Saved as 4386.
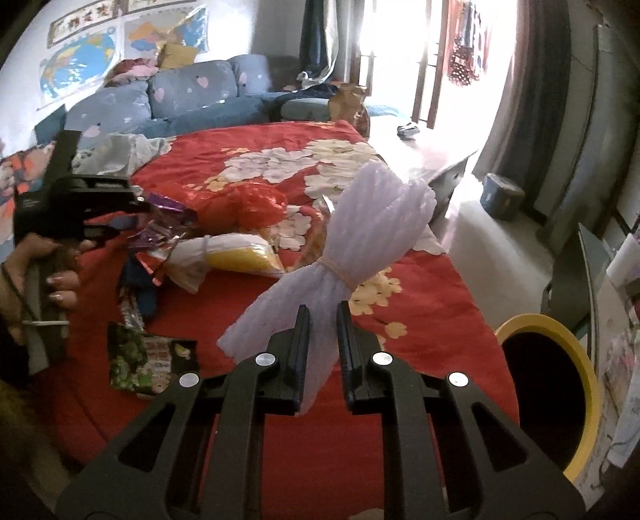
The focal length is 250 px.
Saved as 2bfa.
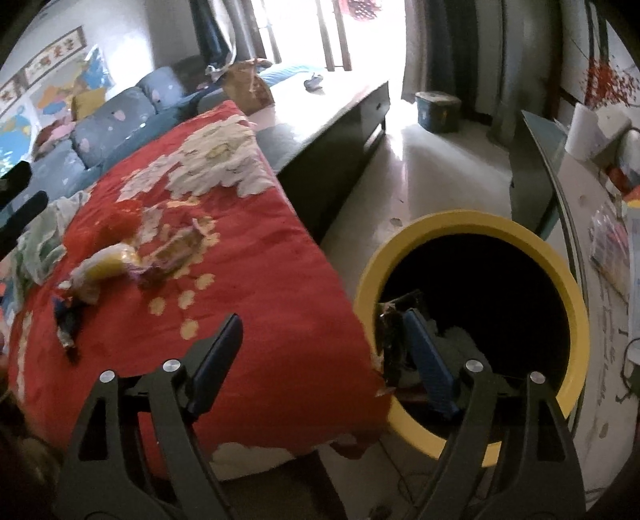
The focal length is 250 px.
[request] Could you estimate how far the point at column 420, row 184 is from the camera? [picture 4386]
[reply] approximately 4.8 in
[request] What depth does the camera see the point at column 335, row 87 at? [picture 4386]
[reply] approximately 78.4 in
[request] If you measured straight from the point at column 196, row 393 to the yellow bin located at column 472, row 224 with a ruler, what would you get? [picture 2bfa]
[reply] approximately 11.8 in
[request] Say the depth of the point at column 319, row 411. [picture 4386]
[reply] approximately 5.2 in
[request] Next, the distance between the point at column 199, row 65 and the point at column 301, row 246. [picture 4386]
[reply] approximately 112.0 in
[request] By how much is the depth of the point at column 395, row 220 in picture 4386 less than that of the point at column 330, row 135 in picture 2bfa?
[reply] 24.0 in
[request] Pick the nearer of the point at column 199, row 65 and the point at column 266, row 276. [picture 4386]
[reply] the point at column 266, row 276
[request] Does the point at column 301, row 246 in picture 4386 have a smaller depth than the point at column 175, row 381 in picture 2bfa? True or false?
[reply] false
